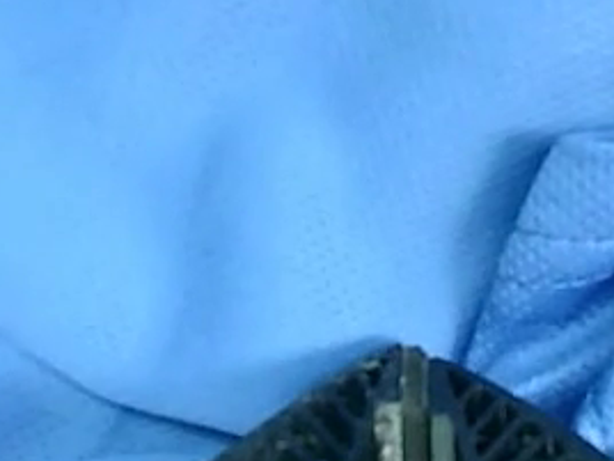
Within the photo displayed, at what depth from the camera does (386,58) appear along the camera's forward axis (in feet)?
0.419

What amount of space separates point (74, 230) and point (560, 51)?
6.6 cm

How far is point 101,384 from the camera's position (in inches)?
5.67

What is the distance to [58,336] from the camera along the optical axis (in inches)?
5.64

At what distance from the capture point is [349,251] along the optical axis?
134 mm

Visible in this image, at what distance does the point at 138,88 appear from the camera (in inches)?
5.30

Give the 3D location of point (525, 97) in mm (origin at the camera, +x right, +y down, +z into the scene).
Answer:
(27, -16, 125)

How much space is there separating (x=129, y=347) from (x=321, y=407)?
3.4 centimetres

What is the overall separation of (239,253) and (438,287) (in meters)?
0.026

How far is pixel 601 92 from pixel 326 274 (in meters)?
0.042

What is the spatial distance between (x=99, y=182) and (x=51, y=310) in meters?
0.018

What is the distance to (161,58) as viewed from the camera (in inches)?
5.25

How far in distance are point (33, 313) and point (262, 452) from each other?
47 millimetres

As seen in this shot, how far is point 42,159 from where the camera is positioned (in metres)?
0.139

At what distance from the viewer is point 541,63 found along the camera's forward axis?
12.3 centimetres

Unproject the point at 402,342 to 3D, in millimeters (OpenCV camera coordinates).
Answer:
(12, 15, 135)

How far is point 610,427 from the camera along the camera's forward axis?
125 mm

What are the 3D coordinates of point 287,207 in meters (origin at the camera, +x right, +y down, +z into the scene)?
(-0.002, -0.003, 0.134)
